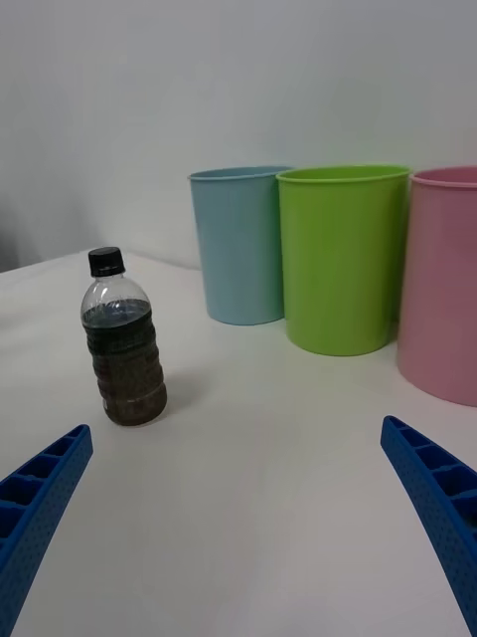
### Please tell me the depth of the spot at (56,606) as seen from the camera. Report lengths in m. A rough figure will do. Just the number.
0.26

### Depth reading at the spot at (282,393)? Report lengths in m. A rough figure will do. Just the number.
0.45

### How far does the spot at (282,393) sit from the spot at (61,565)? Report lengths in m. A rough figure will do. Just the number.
0.27

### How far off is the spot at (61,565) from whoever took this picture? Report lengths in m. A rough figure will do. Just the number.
0.28

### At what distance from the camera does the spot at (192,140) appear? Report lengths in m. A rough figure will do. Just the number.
0.76

